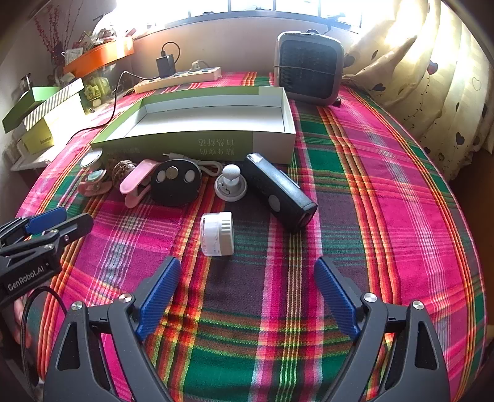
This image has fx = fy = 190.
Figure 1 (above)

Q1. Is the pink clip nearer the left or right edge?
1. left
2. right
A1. 1. left

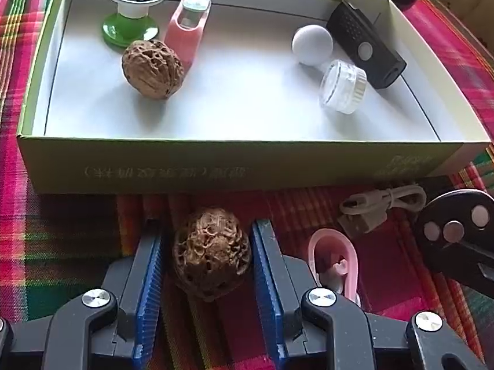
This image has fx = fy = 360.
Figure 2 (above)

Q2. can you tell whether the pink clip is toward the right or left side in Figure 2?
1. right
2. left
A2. 1. right

